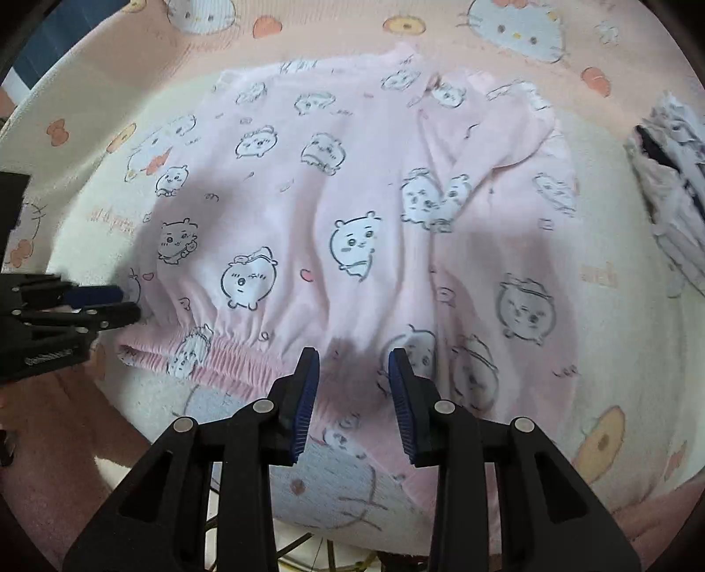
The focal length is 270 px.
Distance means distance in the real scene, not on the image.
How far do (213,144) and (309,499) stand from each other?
32.3cm

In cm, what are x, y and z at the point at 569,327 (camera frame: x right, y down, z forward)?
(14.7, 2.2, 13.7)

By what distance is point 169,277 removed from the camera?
0.176 meters

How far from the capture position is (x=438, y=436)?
64 millimetres

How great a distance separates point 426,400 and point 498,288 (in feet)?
0.347

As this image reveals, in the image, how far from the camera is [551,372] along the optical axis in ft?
0.428

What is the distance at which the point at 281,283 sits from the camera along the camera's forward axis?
0.165 metres

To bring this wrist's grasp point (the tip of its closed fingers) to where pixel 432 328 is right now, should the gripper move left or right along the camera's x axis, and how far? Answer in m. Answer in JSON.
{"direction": "right", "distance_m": 0.044}

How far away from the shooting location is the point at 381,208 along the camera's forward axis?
175 mm

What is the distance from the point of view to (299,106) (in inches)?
9.22

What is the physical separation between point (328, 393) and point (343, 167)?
16.0cm

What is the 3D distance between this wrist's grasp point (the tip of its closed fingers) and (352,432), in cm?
3.9

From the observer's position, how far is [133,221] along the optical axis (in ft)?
0.700

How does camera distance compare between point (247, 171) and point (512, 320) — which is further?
point (247, 171)

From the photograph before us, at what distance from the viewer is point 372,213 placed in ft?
0.572

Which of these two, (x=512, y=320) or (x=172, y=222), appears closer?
(x=512, y=320)

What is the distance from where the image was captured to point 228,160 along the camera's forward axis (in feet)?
0.705

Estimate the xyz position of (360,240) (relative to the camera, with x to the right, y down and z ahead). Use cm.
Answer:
(0.6, -3.5, 16.9)

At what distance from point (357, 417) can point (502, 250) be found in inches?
5.45

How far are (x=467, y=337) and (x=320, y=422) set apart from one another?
0.095m

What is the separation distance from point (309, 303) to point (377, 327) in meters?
0.043

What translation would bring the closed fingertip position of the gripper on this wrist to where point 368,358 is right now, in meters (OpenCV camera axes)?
(0.008, -0.002, 0.015)

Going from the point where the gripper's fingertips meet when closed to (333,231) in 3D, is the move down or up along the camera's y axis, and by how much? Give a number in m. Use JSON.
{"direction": "up", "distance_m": 0.078}

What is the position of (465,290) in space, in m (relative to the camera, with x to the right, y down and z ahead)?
(0.069, -0.002, 0.153)

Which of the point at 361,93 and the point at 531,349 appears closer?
the point at 531,349
